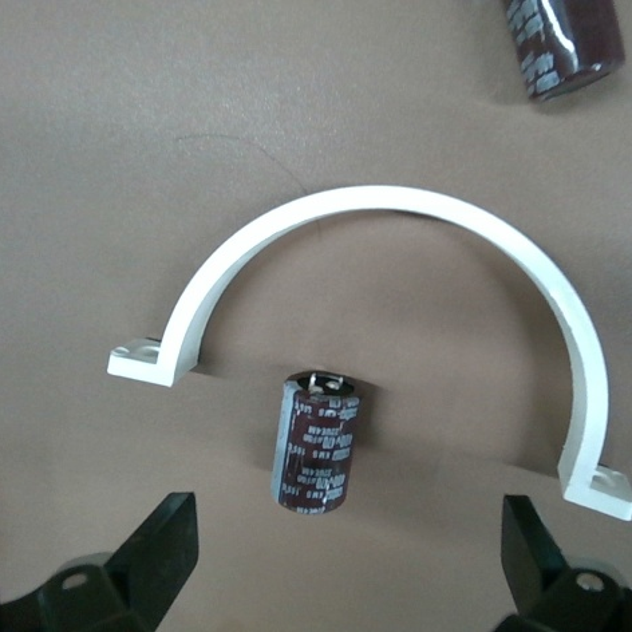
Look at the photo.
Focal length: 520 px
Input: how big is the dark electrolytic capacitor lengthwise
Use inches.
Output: 2.0 inches
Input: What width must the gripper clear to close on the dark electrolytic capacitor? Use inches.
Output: 1.1 inches
